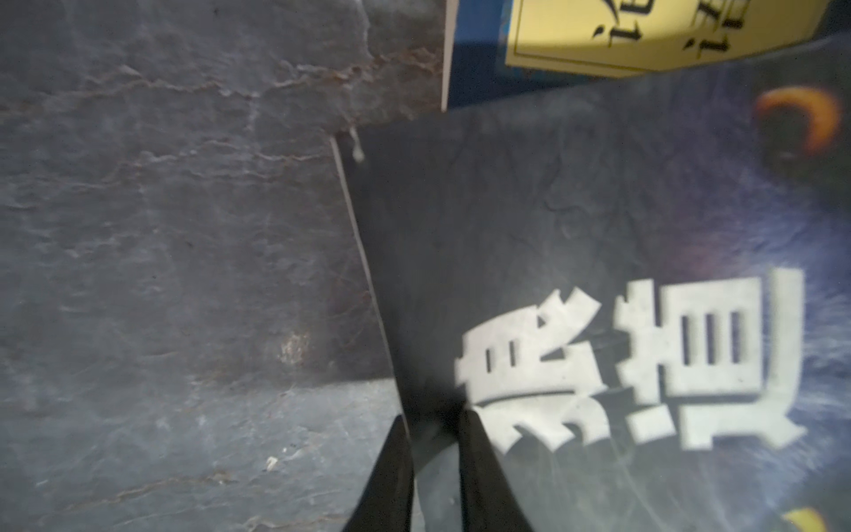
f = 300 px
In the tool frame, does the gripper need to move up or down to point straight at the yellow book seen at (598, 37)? Up.
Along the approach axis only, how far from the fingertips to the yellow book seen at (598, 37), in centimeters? Approximately 4.1 cm.
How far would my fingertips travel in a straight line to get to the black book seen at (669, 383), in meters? Approximately 0.076 m.
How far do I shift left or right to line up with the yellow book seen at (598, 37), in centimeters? 4.8 cm to the right.
